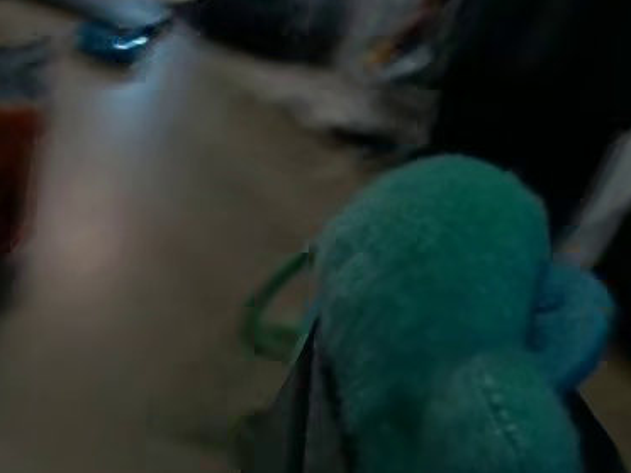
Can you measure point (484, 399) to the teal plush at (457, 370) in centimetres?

0.5

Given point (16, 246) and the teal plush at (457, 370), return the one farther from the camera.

point (16, 246)

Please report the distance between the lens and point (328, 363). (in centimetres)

8.0

